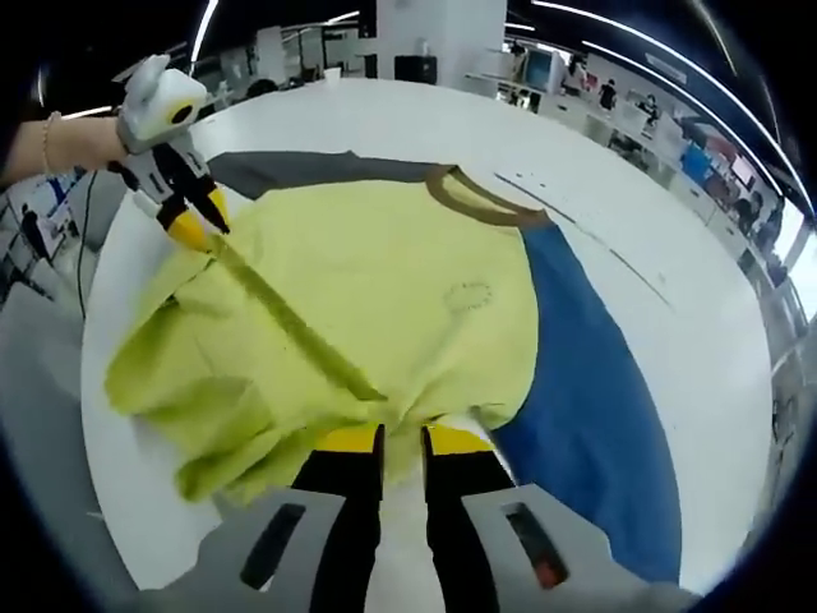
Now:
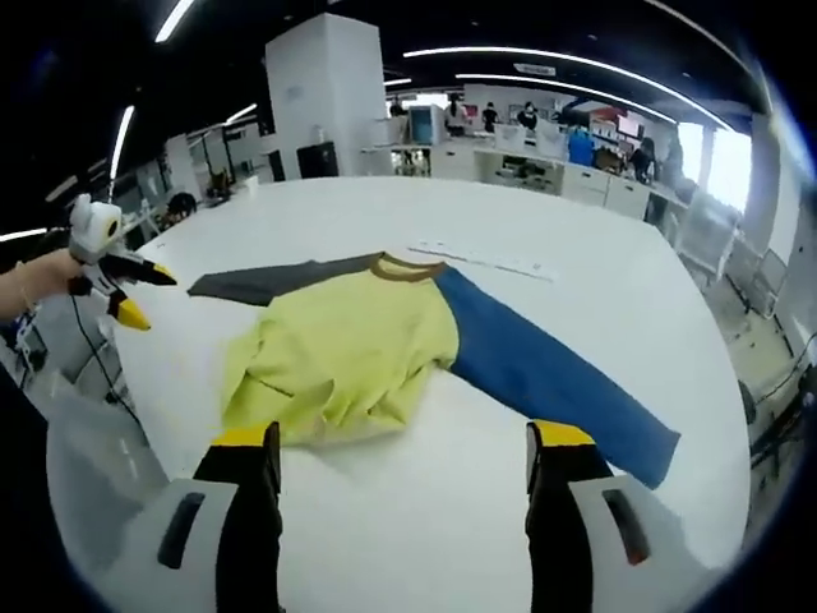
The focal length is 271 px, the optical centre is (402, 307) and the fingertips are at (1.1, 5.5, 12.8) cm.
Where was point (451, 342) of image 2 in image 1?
[519, 375]
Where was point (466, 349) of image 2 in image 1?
[539, 394]
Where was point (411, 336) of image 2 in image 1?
[455, 328]
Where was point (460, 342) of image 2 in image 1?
[534, 376]
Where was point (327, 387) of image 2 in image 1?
[239, 387]
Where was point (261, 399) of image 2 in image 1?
[176, 349]
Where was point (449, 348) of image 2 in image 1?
[513, 391]
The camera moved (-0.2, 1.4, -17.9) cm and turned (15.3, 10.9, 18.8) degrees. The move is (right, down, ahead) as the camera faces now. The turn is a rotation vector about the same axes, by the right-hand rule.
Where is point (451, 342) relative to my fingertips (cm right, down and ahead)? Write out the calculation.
In image 1: (519, 375)
Lens distortion: small
With the camera's turn undone = (519, 375) rotated by (-15.3, -10.9, -18.8) degrees = (497, 414)
Parallax in y = 414 - 342 = 72 px
Pixels from centre = 414 - 307 = 107 px
Depth = (focal length * move down - pixels from centre * move ahead) / parallax = (271 * 1.4 - 107 * (-17.9)) / 72 = (379.4 - (-1915.3)) / 72 = 2294.7 / 72 = 31.9 cm
Right of the camera ≈ 5.8 cm
Down from the camera ≈ 4.3 cm
From the fingertips = (right, down, depth) - fingertips = (5.8, 4.3, 31.9) - (1.1, 5.5, 12.8) = (4.7, -1.2, 19.1) cm
Would the fingertips close on that exact spot? no
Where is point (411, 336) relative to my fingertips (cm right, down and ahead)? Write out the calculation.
In image 1: (455, 328)
Lens distortion: small
With the camera's turn undone = (455, 328) rotated by (-15.3, -10.9, -18.8) degrees = (421, 391)
Parallax in y = 391 - 336 = 55 px
Pixels from centre = 391 - 307 = 84 px
Depth = (focal length * move down - pixels from centre * move ahead) / parallax = (271 * 1.4 - 84 * (-17.9)) / 55 = (379.4 - (-1503.6)) / 55 = 1883 / 55 = 34.2 cm
Right of the camera = (x - centre x) * depth / focal length = (411 - 402) * 34.2 / 271 = 1.1 cm
Down from the camera = (y - centre y) * depth / focal length = (336 - 307) * 34.2 / 271 = 3.7 cm
From the fingertips = (right, down, depth) - fingertips = (1.1, 3.7, 34.2) - (1.1, 5.5, 12.8) = (0.0, -1.8, 21.4) cm
Would the fingertips close on that exact spot? no
